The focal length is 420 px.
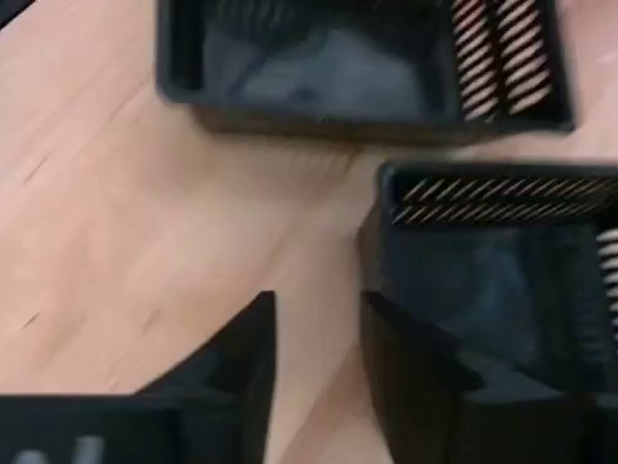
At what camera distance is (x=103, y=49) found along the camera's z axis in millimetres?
174

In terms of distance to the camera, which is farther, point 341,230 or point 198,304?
point 341,230

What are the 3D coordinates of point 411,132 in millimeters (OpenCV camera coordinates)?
(42, -41, 174)

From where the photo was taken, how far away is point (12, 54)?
0.163 metres

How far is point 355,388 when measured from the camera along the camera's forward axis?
179 mm

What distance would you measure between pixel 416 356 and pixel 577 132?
0.224m

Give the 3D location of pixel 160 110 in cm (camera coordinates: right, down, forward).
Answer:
(-6.4, -5.2, 17.6)

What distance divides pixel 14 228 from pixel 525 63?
215 millimetres

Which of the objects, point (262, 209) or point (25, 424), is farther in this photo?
point (262, 209)

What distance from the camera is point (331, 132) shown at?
181mm

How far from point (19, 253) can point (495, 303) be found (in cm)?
20.6

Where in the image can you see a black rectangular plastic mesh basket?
(519, 297)

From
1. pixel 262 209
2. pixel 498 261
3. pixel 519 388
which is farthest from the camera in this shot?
pixel 498 261

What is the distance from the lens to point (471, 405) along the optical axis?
0.058 metres

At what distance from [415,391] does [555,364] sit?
16.7 centimetres

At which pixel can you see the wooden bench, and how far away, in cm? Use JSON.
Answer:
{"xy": [68, 221], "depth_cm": 15.8}

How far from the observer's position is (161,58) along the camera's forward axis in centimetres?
12.8

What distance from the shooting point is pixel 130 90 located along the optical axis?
0.570 feet

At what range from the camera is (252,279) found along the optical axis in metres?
0.174
